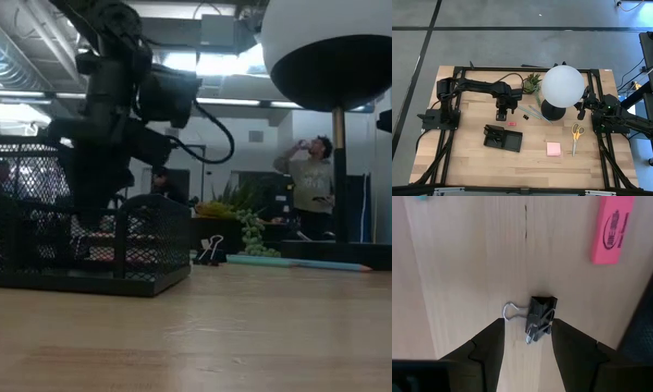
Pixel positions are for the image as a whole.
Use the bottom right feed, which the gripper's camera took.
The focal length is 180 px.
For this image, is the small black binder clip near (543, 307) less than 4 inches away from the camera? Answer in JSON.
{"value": false}

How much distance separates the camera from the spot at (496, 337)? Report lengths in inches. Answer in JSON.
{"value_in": 3.0}

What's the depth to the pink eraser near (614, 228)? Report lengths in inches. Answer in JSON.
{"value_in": 5.0}

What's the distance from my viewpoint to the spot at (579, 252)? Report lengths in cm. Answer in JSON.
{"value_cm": 13.3}

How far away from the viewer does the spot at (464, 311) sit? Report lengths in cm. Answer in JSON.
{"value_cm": 13.6}

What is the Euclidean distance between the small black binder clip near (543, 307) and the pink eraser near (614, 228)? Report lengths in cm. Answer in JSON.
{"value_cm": 7.4}

